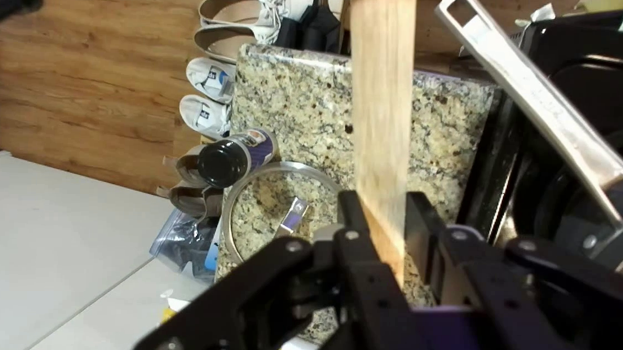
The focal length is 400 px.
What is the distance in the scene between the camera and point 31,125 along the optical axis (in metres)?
1.656

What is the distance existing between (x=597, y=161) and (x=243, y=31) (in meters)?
0.727

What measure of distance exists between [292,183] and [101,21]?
1.338m

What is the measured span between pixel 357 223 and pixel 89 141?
1717 mm

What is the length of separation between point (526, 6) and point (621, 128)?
3.019 feet

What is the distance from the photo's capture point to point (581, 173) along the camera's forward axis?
25.7 centimetres

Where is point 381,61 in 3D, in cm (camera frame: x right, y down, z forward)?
(2.6, -4.2, 15.2)

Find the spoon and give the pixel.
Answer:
(382, 93)

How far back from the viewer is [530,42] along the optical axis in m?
0.343

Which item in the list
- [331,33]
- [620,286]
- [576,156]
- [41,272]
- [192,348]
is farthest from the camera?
[41,272]

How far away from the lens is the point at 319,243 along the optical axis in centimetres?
13.0

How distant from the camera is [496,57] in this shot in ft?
0.821

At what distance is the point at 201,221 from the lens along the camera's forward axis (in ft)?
2.905

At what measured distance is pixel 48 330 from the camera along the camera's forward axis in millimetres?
817

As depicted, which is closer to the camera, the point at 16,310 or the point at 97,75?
the point at 16,310

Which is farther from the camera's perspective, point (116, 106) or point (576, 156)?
point (116, 106)

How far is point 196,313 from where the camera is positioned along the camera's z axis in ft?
0.301

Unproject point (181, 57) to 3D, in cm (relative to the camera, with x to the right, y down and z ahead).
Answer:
(-45.1, -40.7, 141.1)
